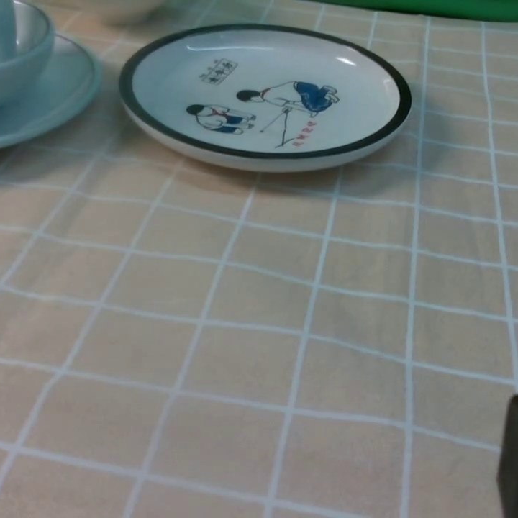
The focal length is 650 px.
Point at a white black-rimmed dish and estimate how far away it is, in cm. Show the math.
Pixel: (263, 98)
Edge pixels: (119, 86), (409, 110)
Size in pixels = √((409 − 119)² + (110 − 86)²) = 291 px
Physical size ≈ 18.8 cm
Distance from the camera = focal length × physical size ÷ size in pixels = 650 × 18.8 ÷ 291 = 42.0 cm
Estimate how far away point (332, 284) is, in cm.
33.3
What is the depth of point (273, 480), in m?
0.249
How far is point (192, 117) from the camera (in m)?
0.432
